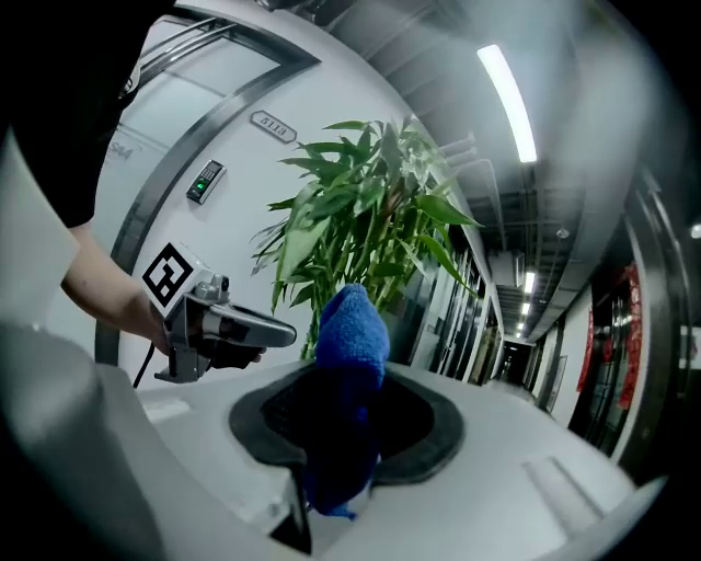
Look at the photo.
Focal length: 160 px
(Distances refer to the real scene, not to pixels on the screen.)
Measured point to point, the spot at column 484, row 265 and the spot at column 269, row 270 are 142.9 in apart.
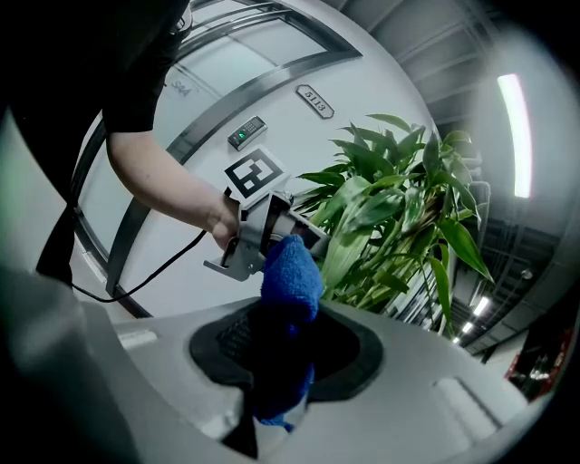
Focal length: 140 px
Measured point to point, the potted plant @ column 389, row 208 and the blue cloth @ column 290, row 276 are 7.5 in apart.
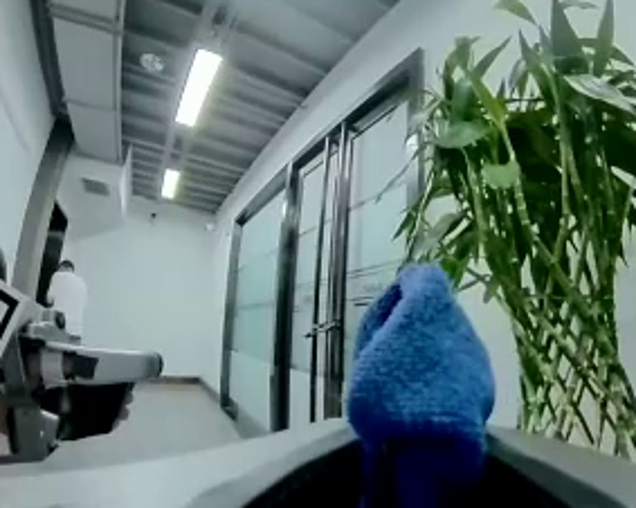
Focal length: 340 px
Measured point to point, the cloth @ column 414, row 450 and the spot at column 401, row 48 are 93.6 in apart.
